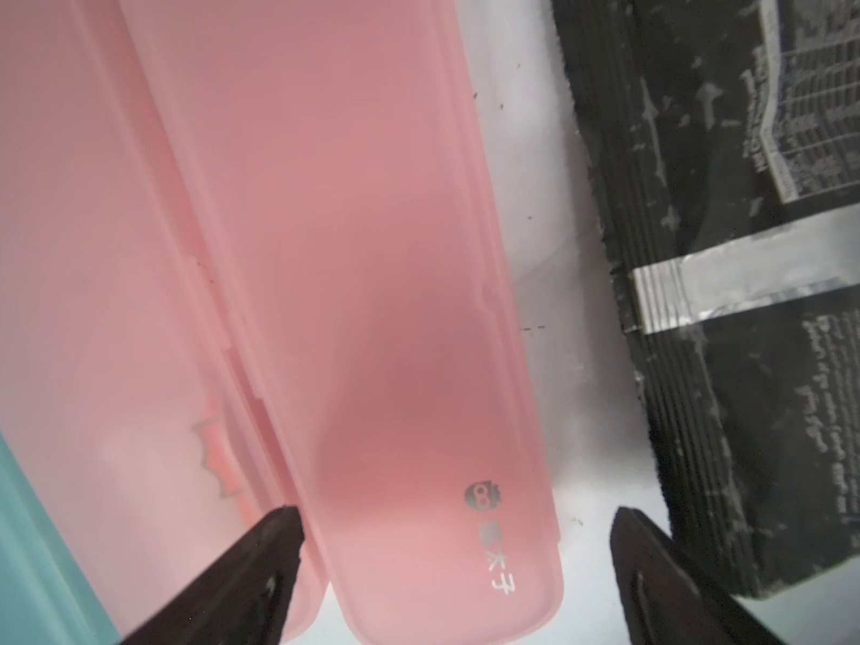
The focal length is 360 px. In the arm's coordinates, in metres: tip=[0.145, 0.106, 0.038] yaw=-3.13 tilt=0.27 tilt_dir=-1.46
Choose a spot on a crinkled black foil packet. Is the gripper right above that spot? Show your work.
Crinkled black foil packet: pixel (819, 392)
Where the gripper would land: (464, 466)
Gap right in the picture ≈ 0.090 m
Gap up in the picture ≈ 0.034 m
Picture right, in the arm's axes = (cos(yaw), sin(yaw)) = (cos(-3.13), sin(-3.13)) = (-1.000, -0.012)
Picture up, in the arm's axes = (-sin(yaw), cos(yaw)) = (0.012, -1.000)
Move = gap right · picture right + gap up · picture up = 0.090 · (-1.000, -0.012) + 0.034 · (0.012, -1.000) = (-0.090, -0.035) m
New position = tip + move = (0.145, 0.106) + (-0.090, -0.035) = (0.055, 0.071) m
Distance to move = √((-0.090)² + (-0.035)²) = 0.097 m
Lined up (within 0.02 m)? 0.097 ≥ 0.02, so no
